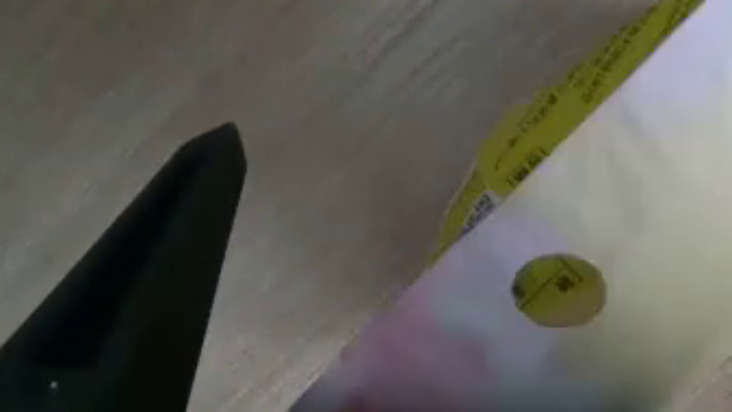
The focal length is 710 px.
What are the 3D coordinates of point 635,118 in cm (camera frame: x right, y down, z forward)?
(2.5, -0.8, 6.3)

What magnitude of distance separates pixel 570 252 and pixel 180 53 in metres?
0.205

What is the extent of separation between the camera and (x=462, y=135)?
0.232 metres

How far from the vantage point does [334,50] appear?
0.237m

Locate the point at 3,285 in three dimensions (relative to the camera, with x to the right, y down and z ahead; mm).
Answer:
(-125, 27, 266)

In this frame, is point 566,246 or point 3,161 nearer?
point 566,246

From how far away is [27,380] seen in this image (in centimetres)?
7.7

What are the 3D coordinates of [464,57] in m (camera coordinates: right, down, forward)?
(0.033, -0.049, 0.230)

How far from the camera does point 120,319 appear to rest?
0.281ft

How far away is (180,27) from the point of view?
0.246 m

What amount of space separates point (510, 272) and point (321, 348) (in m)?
0.185

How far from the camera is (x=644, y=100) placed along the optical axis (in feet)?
0.204

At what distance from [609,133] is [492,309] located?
2.1 cm

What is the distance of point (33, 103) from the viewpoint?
0.842 ft

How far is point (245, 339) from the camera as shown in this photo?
0.827 ft

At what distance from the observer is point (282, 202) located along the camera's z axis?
9.65 inches

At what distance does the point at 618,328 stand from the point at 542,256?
11mm

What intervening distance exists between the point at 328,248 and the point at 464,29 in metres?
0.086

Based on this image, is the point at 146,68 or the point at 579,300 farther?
the point at 146,68

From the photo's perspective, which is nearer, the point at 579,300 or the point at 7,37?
the point at 579,300

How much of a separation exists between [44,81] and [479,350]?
22.7 cm
